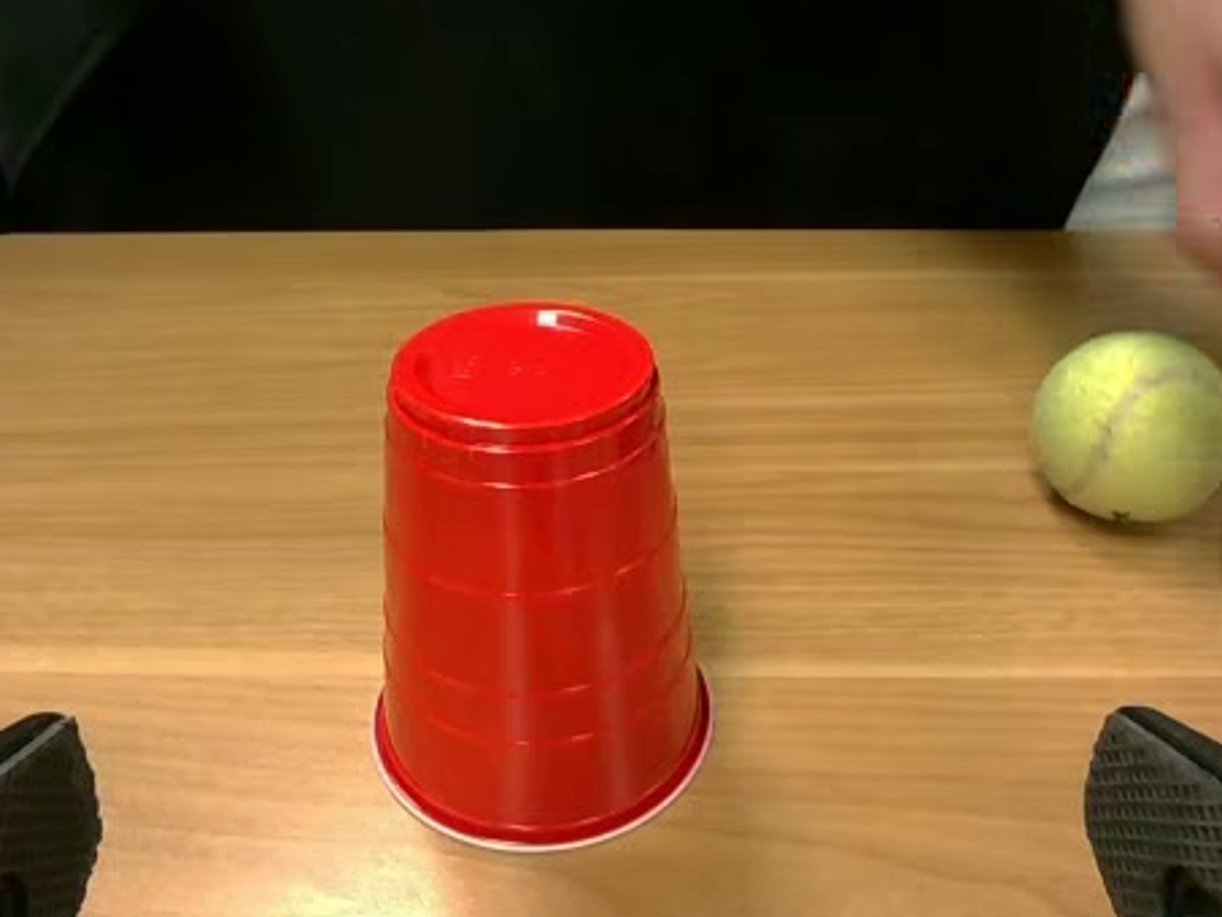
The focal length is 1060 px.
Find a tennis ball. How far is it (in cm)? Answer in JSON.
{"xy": [1134, 424], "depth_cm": 34.4}
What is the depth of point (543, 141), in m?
0.662
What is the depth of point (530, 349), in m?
0.248
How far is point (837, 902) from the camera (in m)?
0.248
